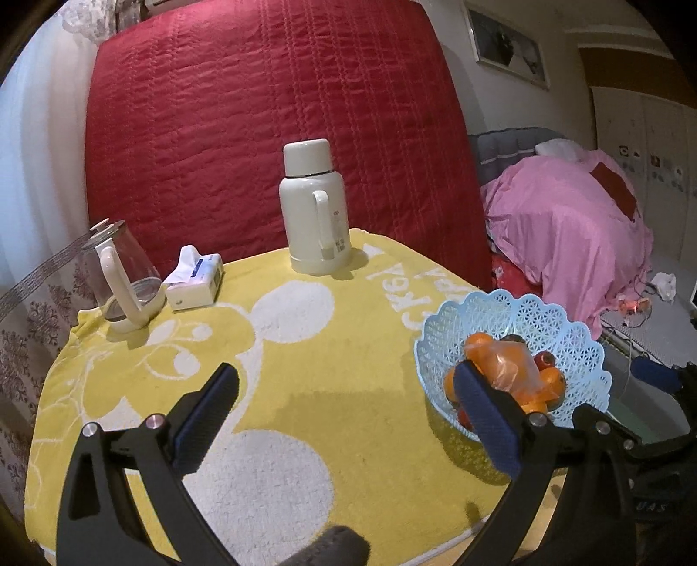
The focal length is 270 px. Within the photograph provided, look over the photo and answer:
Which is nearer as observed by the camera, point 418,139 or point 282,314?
point 282,314

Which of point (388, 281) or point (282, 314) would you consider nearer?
point (282, 314)

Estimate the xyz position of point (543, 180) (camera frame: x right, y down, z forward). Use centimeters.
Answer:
(101.6, -54.9, 101.8)

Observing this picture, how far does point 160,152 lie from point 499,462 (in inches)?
45.69

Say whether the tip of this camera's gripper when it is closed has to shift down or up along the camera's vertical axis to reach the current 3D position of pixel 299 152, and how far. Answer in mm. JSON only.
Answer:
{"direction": "up", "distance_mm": 264}

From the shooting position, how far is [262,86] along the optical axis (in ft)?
2.594

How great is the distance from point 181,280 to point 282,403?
0.314 m

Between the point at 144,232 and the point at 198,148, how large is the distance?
0.378 metres

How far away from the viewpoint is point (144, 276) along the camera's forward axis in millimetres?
407

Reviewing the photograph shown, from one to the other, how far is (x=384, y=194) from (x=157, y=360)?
3.127 ft

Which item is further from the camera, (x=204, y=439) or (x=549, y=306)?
(x=549, y=306)

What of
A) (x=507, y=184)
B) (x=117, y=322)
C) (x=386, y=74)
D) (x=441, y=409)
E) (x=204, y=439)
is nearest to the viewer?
(x=204, y=439)

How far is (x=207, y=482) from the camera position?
0.570 ft

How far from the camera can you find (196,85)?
2.305 feet

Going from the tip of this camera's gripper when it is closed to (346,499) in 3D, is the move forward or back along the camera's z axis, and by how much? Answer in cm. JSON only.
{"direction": "forward", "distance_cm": 3.5}

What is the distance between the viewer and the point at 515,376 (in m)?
0.184

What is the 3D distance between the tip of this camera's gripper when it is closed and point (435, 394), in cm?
12.1

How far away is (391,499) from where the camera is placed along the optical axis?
0.161 m

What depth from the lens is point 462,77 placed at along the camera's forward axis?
1283 mm

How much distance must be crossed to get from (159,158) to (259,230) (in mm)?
515

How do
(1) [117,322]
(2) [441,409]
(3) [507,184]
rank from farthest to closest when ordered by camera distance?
(3) [507,184] > (1) [117,322] > (2) [441,409]

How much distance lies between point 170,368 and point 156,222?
0.768 meters

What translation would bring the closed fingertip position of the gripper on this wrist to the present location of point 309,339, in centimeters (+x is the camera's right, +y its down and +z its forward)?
(-4.8, 3.3, 21.4)

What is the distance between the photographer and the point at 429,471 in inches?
7.02

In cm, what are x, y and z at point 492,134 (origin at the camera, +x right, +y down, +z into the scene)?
(90.1, -94.2, 127.3)

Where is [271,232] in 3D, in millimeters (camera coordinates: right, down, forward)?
(-273, -202, 938)

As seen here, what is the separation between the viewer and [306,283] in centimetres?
46.4
